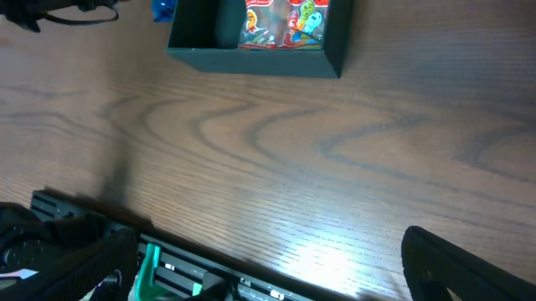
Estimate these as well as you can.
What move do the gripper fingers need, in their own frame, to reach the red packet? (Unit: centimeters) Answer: 2.3 to the right, 7.5 up, 29.2 forward
